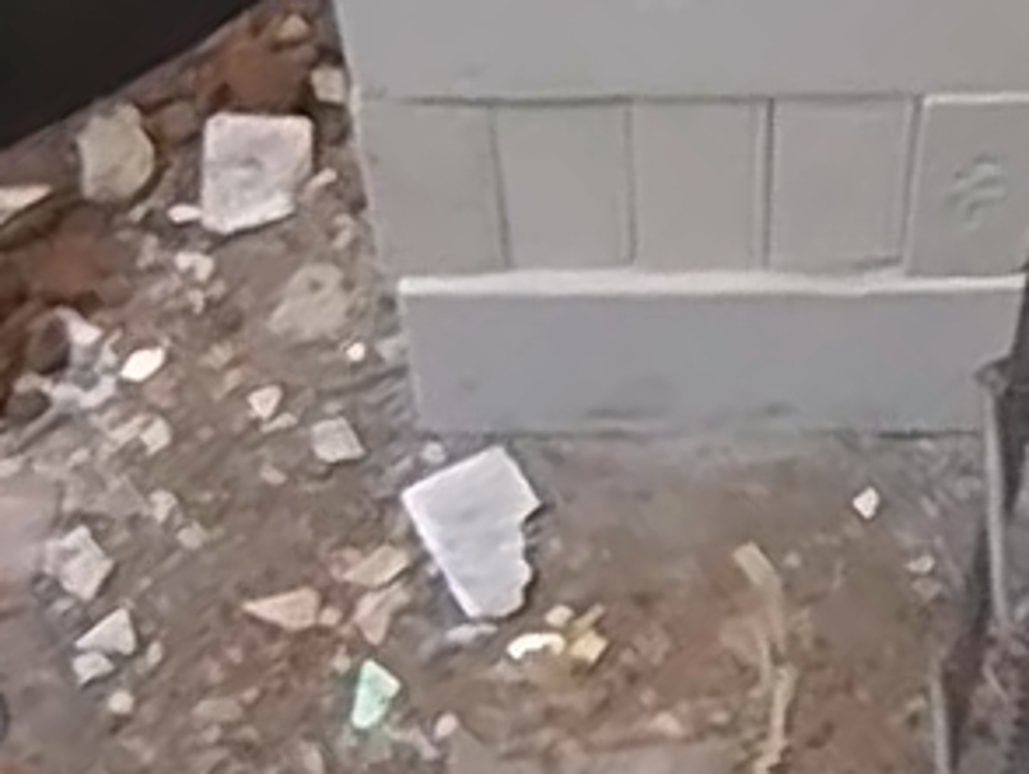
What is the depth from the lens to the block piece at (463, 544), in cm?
161.0
